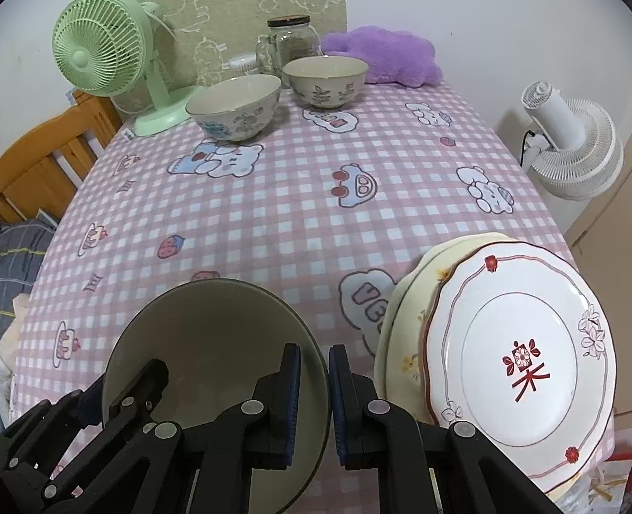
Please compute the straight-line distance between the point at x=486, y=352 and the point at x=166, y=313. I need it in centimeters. 20cm
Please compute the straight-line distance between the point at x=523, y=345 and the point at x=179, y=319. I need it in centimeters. 23cm
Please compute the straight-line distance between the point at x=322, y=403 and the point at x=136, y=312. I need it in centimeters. 20cm
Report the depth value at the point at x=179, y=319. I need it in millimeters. 138mm
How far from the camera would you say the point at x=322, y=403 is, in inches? 4in
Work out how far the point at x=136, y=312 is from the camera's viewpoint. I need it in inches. 8in
